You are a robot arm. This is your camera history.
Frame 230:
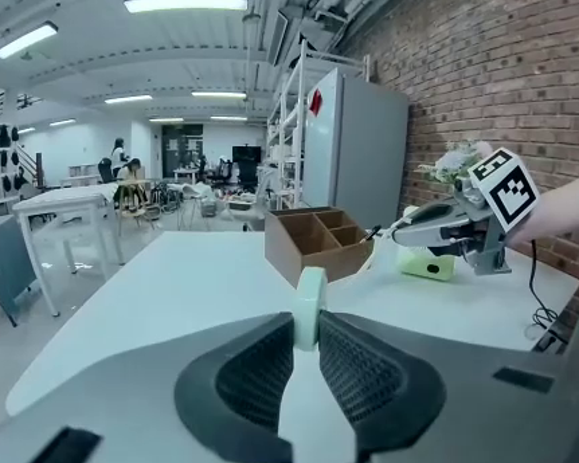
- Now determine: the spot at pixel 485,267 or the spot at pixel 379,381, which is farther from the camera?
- The spot at pixel 485,267
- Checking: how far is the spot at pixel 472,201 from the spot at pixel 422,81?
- ~137.2 cm
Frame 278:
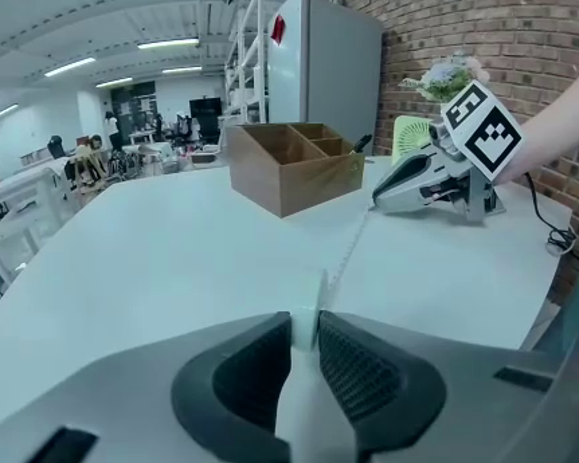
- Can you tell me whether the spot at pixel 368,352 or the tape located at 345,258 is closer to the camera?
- The spot at pixel 368,352
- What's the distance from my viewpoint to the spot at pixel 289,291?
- ~17.2 cm
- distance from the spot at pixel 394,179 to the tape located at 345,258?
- ~14.5 cm
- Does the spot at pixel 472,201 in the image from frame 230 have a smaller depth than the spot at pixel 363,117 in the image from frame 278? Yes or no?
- Yes
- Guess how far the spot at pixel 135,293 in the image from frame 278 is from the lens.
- ~16.5 cm
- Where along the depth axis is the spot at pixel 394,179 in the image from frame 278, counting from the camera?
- ~26.0 cm
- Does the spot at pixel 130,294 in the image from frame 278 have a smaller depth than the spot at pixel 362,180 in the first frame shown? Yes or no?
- Yes
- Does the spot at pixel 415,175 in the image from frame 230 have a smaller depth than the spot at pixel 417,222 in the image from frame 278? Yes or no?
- No
